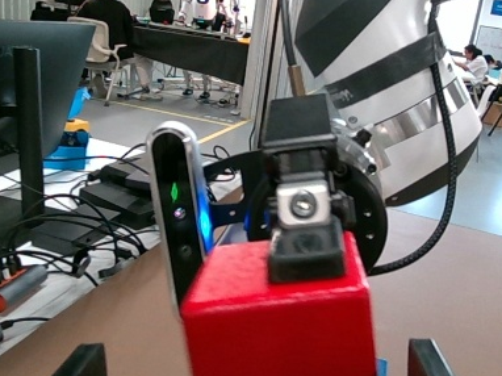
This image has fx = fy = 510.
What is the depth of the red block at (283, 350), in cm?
18.5
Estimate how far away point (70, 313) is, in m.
0.73
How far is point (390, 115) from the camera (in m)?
0.39
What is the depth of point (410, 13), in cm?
38.3
